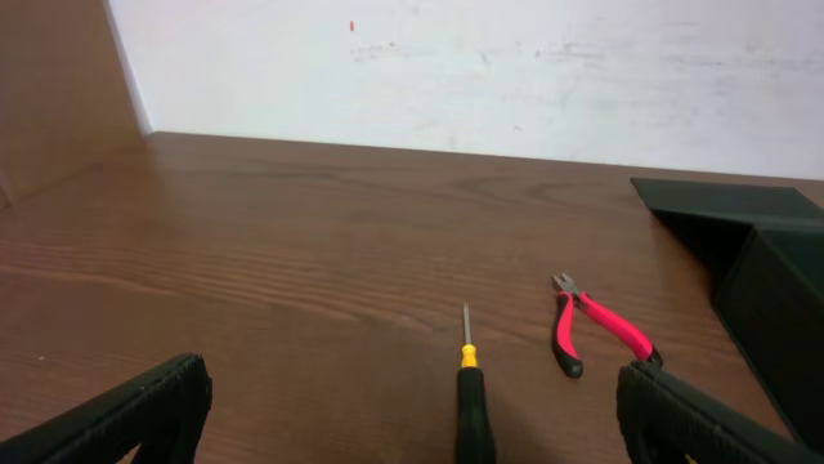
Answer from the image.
Reading the image line by line, starting at the top like a page of text, which of the pliers at pixel (573, 298) or the screwdriver at pixel (477, 442) comes earlier?
A. the screwdriver
B. the pliers
Answer: B
With equal real widths, which would appear wider in the image: the pliers at pixel (573, 298) or the screwdriver at pixel (477, 442)?
A. the screwdriver
B. the pliers
Answer: A
Switching sharp focus from the pliers at pixel (573, 298) to the screwdriver at pixel (477, 442), should the focus distance move nearer or farther?
A. farther
B. nearer
Answer: B
With columns numbered from the left edge, is the column shift that would bring the pliers at pixel (573, 298) to the centre positive or negative?
A. negative
B. positive
Answer: A
